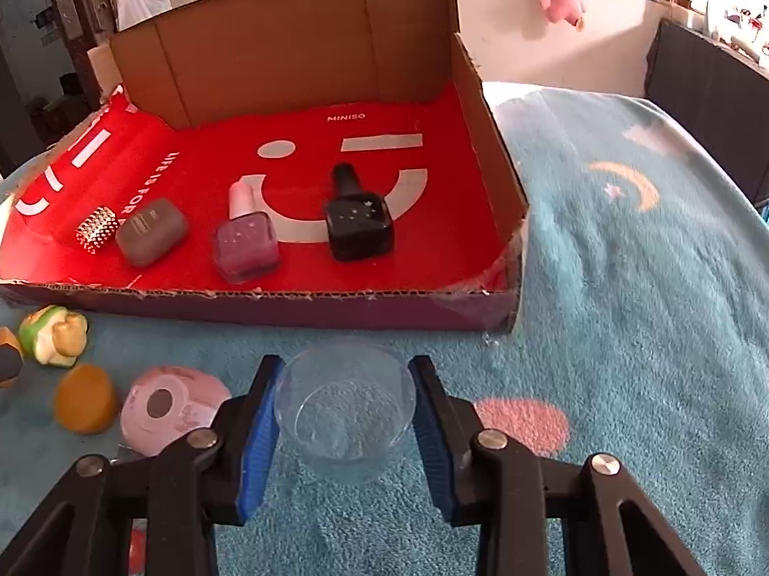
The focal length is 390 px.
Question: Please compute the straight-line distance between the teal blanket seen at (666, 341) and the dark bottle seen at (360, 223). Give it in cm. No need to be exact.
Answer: 17 cm or so.

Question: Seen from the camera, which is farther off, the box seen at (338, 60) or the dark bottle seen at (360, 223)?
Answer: The box is further away.

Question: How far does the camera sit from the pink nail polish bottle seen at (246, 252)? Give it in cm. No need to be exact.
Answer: Its depth is about 20 cm.

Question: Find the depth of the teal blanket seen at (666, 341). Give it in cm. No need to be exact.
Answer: Estimated at 14 cm.

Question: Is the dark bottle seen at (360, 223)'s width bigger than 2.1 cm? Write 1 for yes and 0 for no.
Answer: 1

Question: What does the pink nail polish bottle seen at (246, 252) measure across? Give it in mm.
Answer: Roughly 34 mm.

